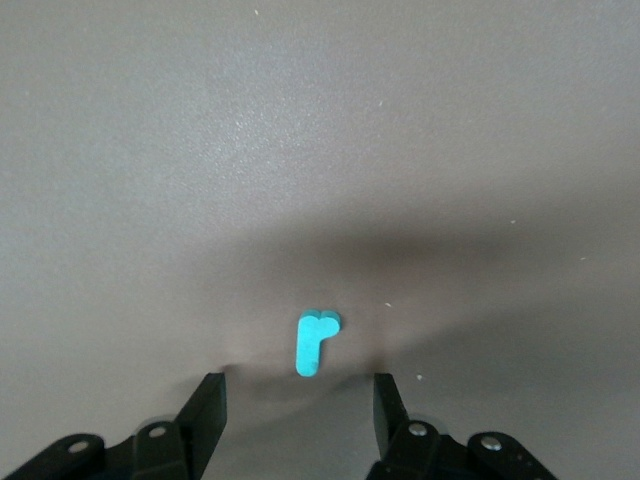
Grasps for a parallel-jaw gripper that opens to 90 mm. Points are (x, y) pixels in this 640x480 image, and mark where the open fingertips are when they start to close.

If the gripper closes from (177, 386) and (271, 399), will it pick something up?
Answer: No

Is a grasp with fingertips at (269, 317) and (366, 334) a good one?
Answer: Yes

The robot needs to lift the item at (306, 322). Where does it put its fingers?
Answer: [[271, 339], [364, 344]]

